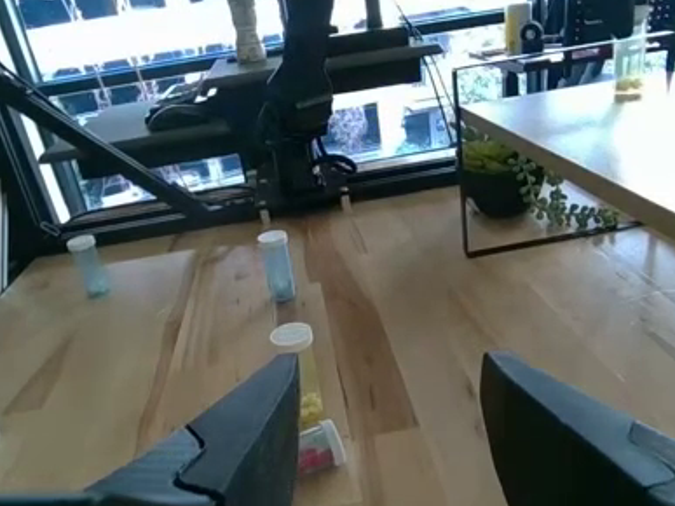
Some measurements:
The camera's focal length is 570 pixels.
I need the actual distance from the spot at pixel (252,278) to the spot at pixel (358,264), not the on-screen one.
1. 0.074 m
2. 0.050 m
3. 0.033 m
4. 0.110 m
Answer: 4. 0.110 m
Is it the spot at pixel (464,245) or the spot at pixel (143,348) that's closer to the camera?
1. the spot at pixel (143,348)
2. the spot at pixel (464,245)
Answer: 1. the spot at pixel (143,348)
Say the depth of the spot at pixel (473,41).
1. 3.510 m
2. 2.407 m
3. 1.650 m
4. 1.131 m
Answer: 1. 3.510 m
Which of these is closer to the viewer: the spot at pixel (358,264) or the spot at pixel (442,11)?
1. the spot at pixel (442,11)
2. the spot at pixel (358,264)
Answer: 2. the spot at pixel (358,264)
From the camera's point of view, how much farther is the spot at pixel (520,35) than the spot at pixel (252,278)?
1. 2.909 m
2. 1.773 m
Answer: 2. 1.773 m
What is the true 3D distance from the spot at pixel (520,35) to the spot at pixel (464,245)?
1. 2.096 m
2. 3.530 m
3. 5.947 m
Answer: 1. 2.096 m
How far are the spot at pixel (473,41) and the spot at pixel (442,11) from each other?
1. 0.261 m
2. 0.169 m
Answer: 1. 0.261 m
